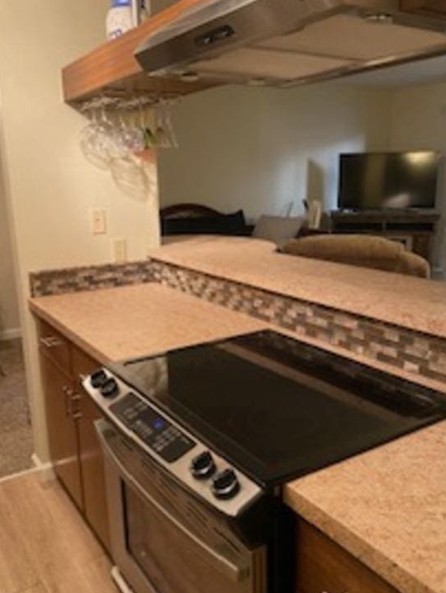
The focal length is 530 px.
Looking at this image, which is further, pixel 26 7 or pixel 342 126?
pixel 342 126

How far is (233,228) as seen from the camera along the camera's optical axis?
5857 mm

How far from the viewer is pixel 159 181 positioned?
5.69m

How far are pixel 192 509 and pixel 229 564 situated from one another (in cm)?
12

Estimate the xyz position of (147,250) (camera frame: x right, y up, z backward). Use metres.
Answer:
(-0.37, 0.23, -2.60)

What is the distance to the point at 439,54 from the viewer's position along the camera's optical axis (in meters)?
1.28

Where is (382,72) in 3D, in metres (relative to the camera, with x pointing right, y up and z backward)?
(1.83, 2.56, -6.17)

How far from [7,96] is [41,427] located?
1461mm

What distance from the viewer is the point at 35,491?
2.41 meters

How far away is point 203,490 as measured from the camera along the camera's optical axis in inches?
36.3

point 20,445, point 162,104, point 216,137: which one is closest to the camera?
point 162,104

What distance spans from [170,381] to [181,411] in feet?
0.64

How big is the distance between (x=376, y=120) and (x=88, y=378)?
7.07 meters

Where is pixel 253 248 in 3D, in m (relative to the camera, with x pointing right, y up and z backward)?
(0.15, 0.23, -2.59)

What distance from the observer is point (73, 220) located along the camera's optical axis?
7.81 ft

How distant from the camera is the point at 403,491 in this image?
0.86 metres

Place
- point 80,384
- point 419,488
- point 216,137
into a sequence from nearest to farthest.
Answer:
point 419,488
point 80,384
point 216,137

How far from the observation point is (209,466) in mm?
955

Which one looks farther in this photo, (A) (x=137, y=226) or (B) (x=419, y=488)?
(A) (x=137, y=226)

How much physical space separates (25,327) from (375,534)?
6.50 ft

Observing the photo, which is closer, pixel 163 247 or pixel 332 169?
pixel 163 247

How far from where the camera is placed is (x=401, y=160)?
22.8ft

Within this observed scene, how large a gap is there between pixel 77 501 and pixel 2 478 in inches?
24.3
